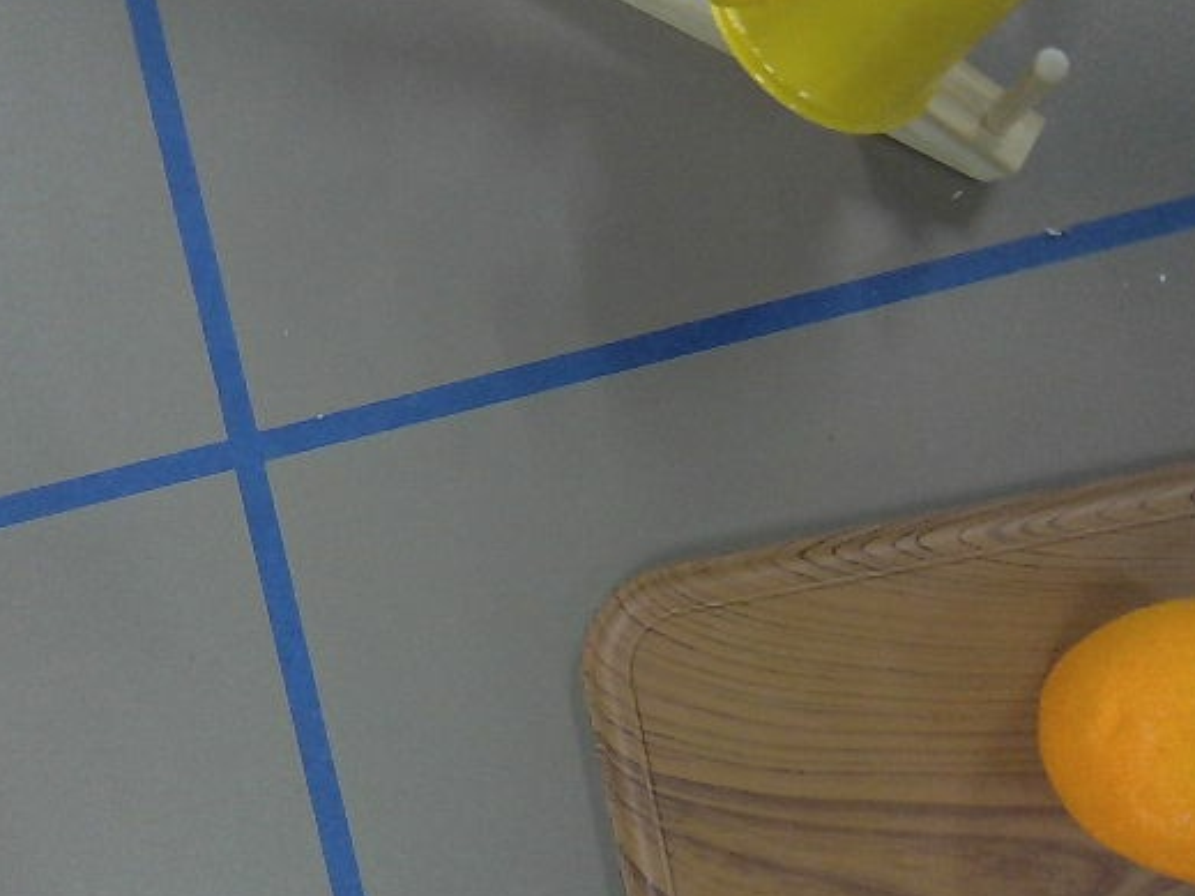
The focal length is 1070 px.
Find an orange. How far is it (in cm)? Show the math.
Location: (1145, 735)
Endpoints: (1131, 611), (1131, 860)
Size in pixels = 860 - 611 = 249 px
Physical size ~ 6.6 cm
Distance = focal length * physical size / size in pixels = 1070 * 6.6 / 249 = 28.4 cm
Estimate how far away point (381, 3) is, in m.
0.354
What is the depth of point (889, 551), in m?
0.324
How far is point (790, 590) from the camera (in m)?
0.326
